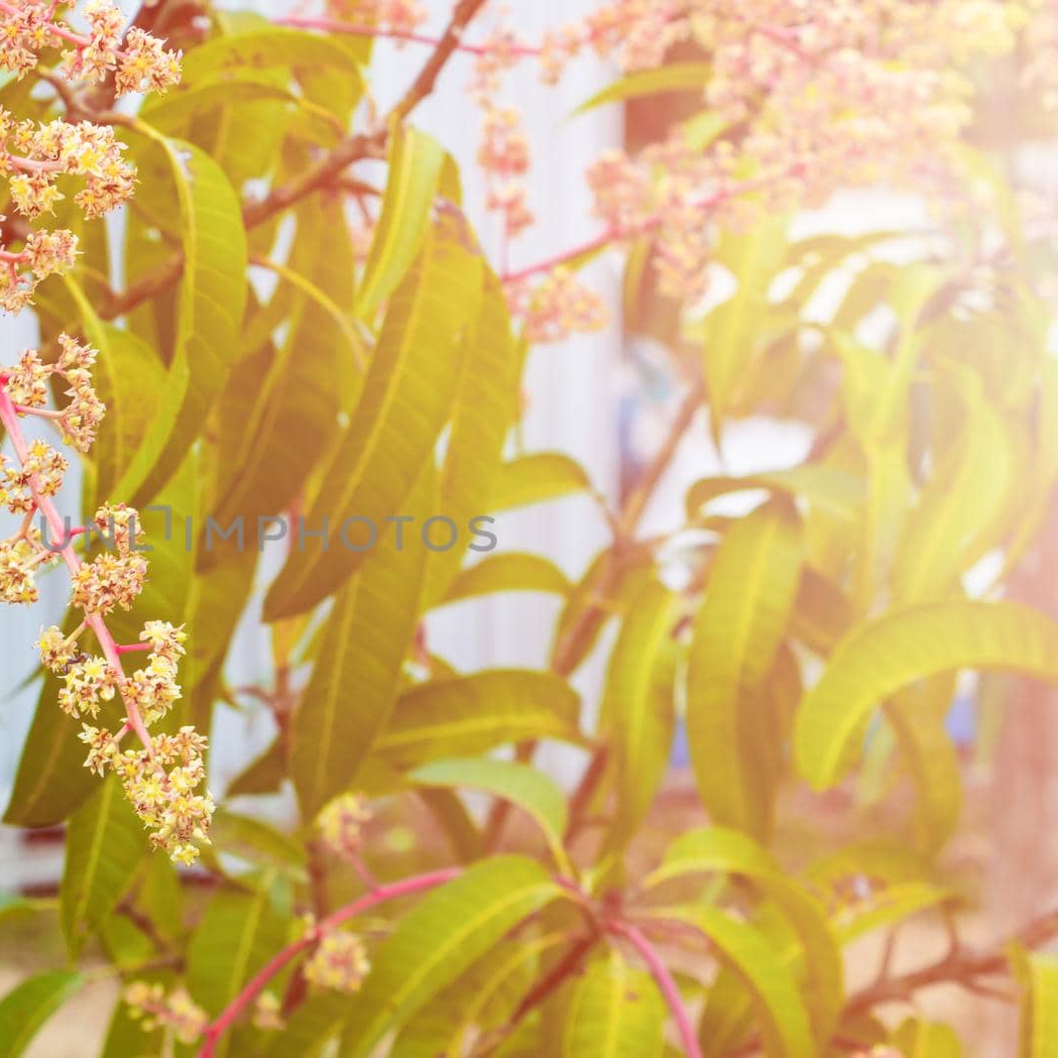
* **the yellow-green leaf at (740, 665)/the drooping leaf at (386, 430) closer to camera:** The drooping leaf.
